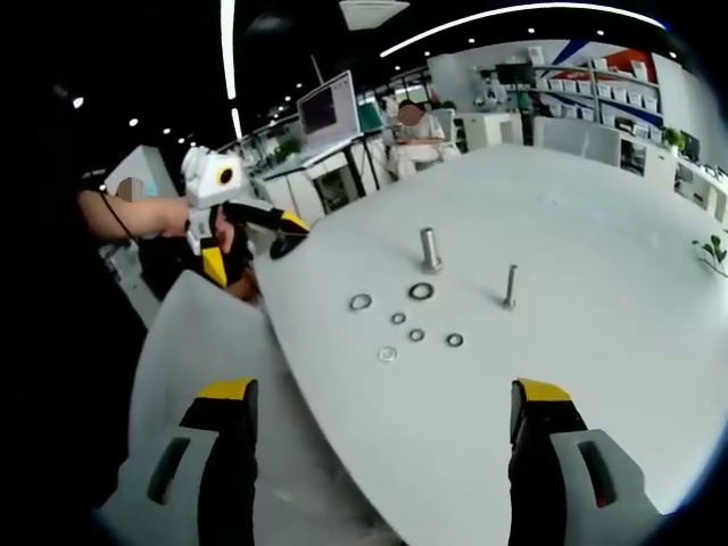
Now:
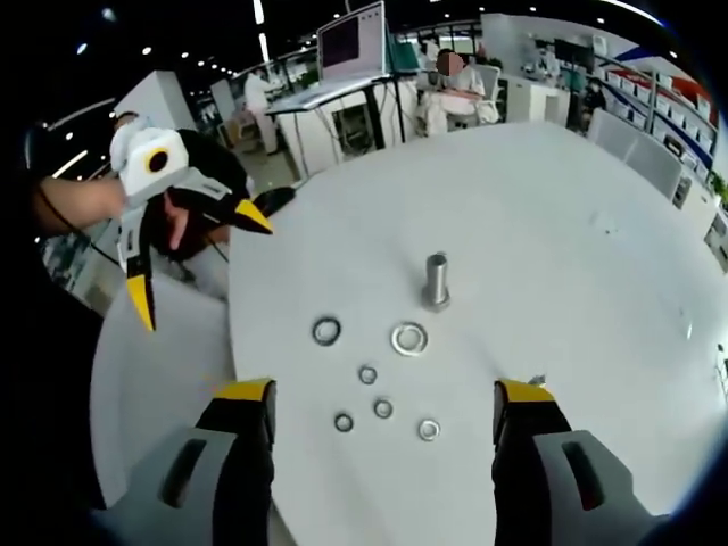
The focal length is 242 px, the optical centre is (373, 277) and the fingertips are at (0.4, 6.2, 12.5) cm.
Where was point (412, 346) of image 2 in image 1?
[425, 296]
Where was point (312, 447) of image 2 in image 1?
[363, 380]
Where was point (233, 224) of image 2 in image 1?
[281, 232]
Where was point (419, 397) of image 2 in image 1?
[439, 322]
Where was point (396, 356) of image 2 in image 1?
[415, 303]
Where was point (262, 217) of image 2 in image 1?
[303, 226]
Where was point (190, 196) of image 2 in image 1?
[242, 209]
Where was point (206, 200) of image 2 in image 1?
[256, 212]
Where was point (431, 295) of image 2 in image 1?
[429, 262]
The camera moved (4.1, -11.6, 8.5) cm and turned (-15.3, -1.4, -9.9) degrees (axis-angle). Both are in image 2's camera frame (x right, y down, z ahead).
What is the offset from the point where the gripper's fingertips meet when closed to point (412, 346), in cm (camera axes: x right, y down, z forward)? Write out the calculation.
In image 1: (425, 296)
Lens distortion: small
With the camera's turn undone = (425, 296) rotated by (15.3, 1.4, 9.9) degrees = (433, 240)
Parallax in y = 240 - 346 = -106 px
Pixels from centre = 240 - 277 = -37 px
Depth = (focal length × move down - pixels from centre × move ahead) / parallax = (242 × (-11.6) - (-37) × 8.5) / (-106) = (-2807.2 - (-314.5)) / (-106) = -2492.7 / (-106) = 23.5 cm
Right of the camera ≈ 4.0 cm
Down from the camera ≈ 7.0 cm
Offset = (right, down, depth) - fingertips = (4.0, 7.0, 23.5) - (0.4, 6.2, 12.5) = (3.6, 0.8, 11.0) cm
Would the fingertips close on that exact spot? no
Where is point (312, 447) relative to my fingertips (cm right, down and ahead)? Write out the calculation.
In image 1: (363, 380)
Lens distortion: too large to triangulate
Depth by eye ≈ 17.7 cm
Right of the camera ≈ -5.6 cm
Down from the camera ≈ 15.6 cm
Offset = (right, down, depth) - fingertips = (-5.6, 15.6, 17.7) - (0.4, 6.2, 12.5) = (-6.0, 9.4, 5.2) cm
Would the fingertips close on that exact spot? no
